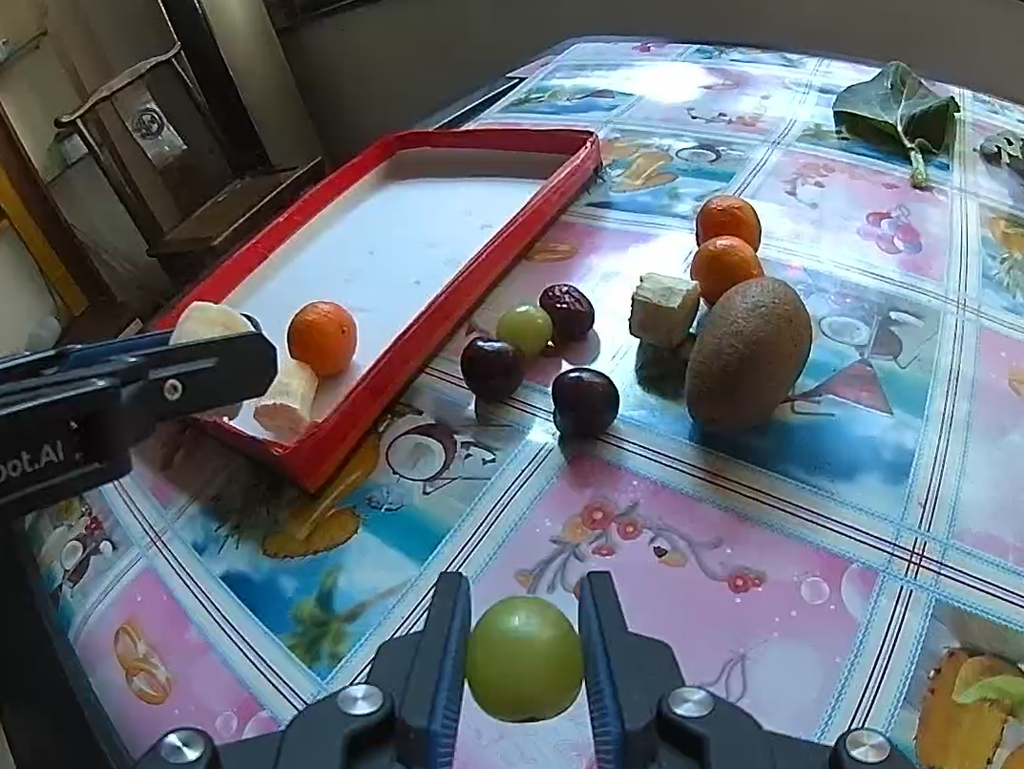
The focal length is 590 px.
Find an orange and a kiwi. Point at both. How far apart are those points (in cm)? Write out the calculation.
Orange: pixel (323, 333), depth ≈ 25.6 cm
Kiwi: pixel (752, 347), depth ≈ 18.3 cm
Difference across the image ≈ 16.9 cm
Depth difference = 25.6 - 18.3 = 7.3 cm
Distance = √(difference across the image² + depth difference²) = √(16.9² + 7.3²) = 18.4 cm
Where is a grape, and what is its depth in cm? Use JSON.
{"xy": [524, 666], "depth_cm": 9.6}
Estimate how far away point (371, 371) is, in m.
0.233
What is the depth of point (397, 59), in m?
1.465
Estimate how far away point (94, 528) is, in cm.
25.7
